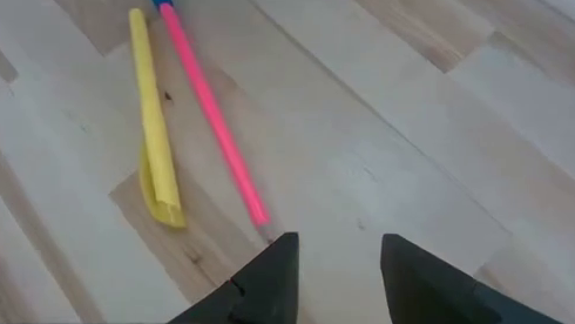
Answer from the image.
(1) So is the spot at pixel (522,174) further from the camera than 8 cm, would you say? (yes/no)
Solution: yes
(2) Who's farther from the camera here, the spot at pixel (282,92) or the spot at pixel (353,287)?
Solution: the spot at pixel (282,92)
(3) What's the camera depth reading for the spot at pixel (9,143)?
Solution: 21.8 cm
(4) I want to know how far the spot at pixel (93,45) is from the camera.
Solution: 23.8 cm
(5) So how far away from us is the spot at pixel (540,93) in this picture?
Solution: 20.1 cm
